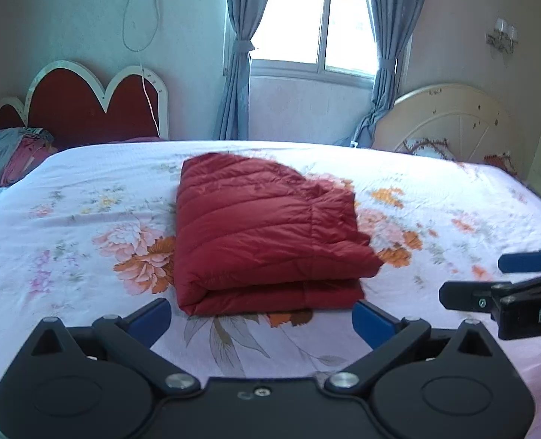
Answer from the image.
[request] Find a floral white bedsheet and give the pixel. If something is missing from the image, reply "not visible".
[reply] <64, 225>
[request] How far off is the spot at <259, 267> from whoever took this picture? Roughly is fine.
[reply] 26 cm from the camera.
